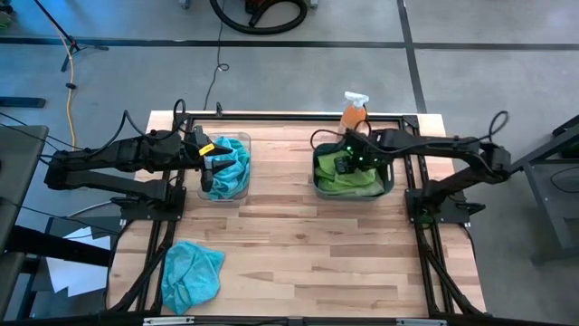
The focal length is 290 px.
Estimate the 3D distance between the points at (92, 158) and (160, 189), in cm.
25.7
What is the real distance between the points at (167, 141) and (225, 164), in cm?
17.5
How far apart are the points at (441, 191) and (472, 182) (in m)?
0.111
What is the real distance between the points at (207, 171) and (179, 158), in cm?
7.4
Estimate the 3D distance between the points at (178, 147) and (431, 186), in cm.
75.5
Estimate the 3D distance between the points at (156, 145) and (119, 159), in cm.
10.8
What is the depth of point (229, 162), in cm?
77.3
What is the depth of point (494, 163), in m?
0.673
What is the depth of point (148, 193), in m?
0.894
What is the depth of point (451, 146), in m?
0.683
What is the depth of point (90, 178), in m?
0.799
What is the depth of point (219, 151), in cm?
79.5
